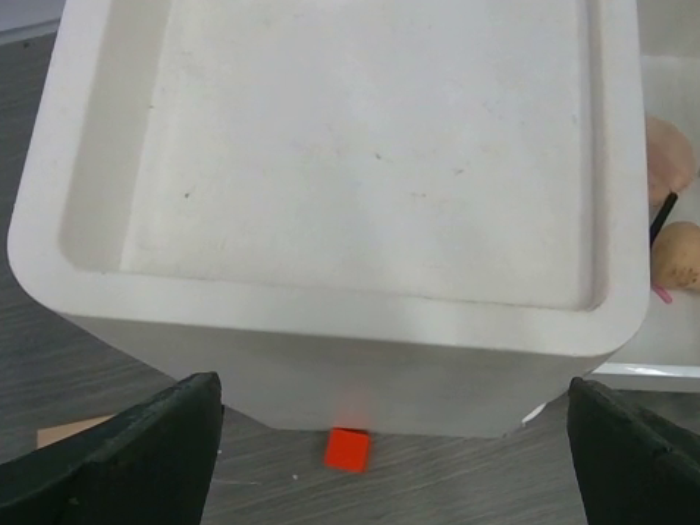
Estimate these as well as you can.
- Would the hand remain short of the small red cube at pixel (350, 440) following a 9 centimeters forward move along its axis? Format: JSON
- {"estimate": true}
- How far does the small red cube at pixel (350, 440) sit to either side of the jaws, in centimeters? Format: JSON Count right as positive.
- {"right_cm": -3}
